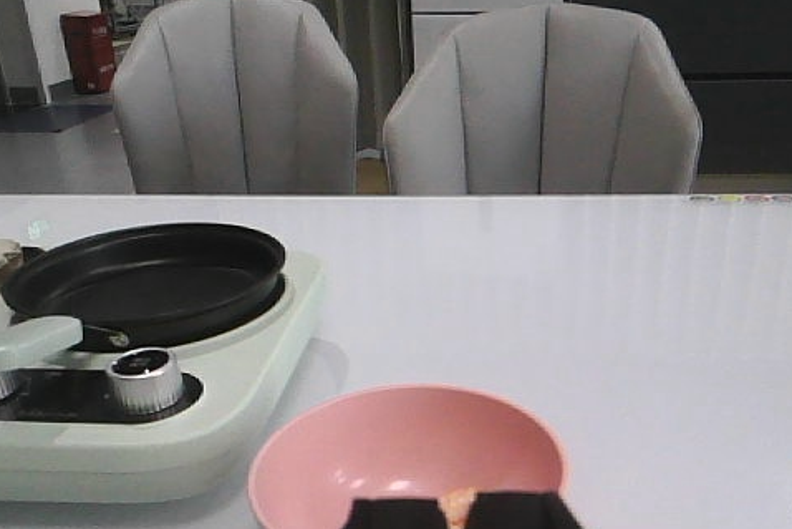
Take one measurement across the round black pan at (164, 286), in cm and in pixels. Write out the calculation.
Real span ≈ 15.5 cm
Edge pixels: (4, 299), (280, 275)
Span in the image = √((280 − 4)² + (299 − 275)²) = 277 px
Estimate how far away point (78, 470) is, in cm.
36.7
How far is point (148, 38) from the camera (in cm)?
165.1
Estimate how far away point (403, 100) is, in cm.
126.7
